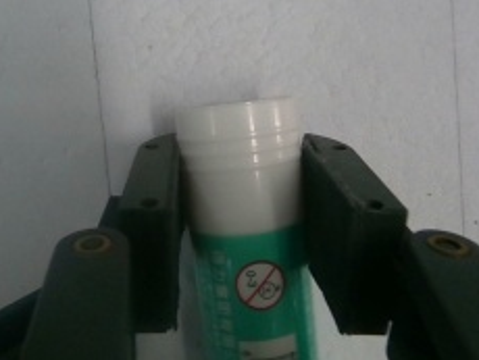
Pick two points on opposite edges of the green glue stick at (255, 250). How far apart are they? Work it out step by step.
Actual size ≈ 2.1 cm
Edge pixels: (196, 254), (302, 247)
Size in the image = sqrt((302 - 196)^2 + (254 - 247)^2) = 106 px
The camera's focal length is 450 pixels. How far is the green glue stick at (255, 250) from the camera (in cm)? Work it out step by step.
Depth = focal length * actual size / size in the image = 450 * 2.1 / 106 = 8.9 cm
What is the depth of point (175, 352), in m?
0.11
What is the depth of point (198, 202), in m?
0.09
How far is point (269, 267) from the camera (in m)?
0.09
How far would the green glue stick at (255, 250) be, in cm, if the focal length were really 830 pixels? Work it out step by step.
Depth = focal length * actual size / size in the image = 830 * 2.1 / 106 = 16.4 cm
